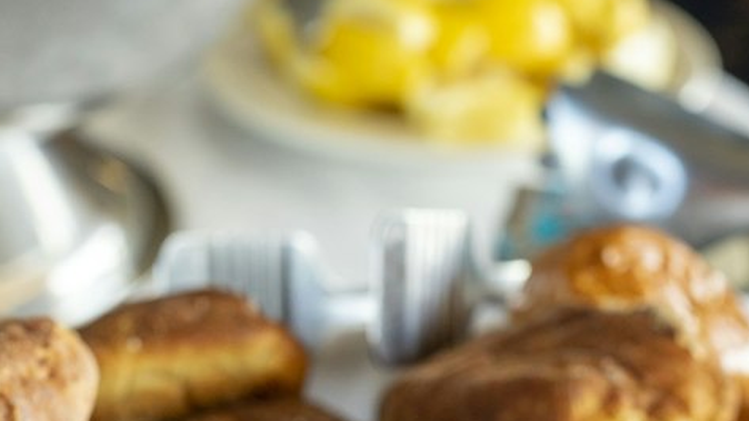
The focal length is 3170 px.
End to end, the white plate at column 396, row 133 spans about 17 cm.
